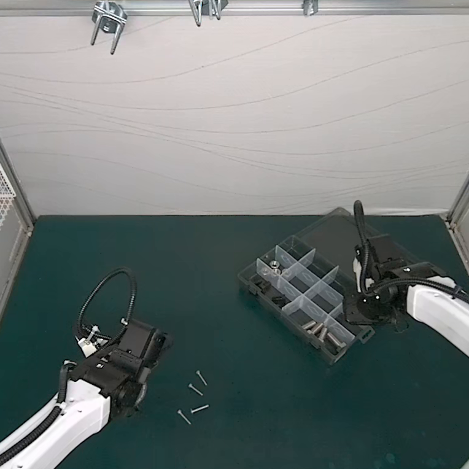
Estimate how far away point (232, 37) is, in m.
0.894
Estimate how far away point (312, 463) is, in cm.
83.4
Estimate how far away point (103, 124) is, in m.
1.054
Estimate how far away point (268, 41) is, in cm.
90.7
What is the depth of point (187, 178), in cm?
117.6
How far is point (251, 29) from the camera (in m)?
0.887
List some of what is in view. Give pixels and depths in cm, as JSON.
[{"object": "small metal bracket", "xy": [311, 5], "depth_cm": 80.3}, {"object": "horizontal aluminium top rail", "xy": [186, 2], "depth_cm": 69.1}]
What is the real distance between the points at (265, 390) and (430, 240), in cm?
63.8
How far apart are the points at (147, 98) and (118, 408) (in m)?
0.689
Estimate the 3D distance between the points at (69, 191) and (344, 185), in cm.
74.1
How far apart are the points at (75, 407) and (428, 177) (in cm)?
104.5
